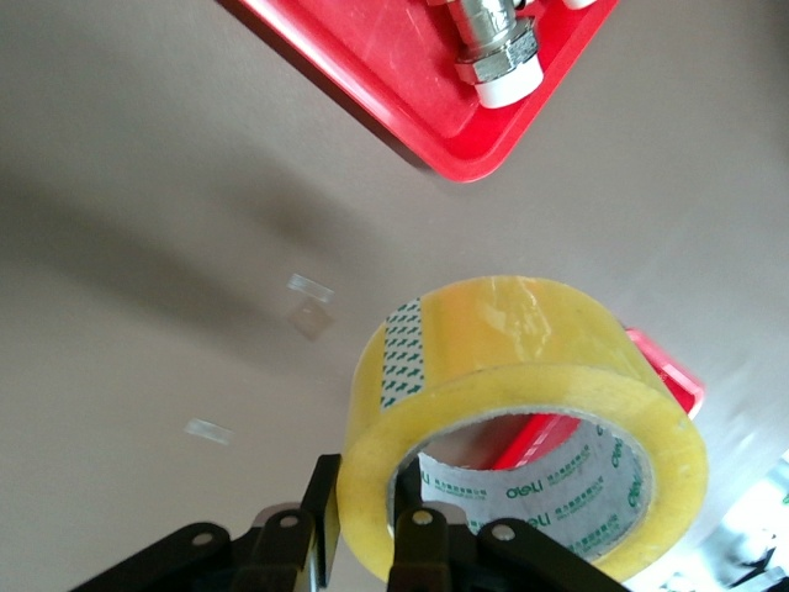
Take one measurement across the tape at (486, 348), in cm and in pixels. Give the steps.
Actual size ~ 9.3 cm
Edge pixels: (348, 427), (694, 429)
Size in pixels = sqrt((694 - 348)**2 + (429 - 427)**2) = 346 px
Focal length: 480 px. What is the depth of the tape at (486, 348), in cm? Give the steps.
Depth = focal length * actual size / size in pixels = 480 * 9.3 / 346 = 12.9 cm
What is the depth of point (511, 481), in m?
0.19
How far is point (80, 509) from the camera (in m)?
0.34
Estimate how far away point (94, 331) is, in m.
0.29
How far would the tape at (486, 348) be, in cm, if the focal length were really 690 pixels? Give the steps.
Depth = focal length * actual size / size in pixels = 690 * 9.3 / 346 = 18.5 cm
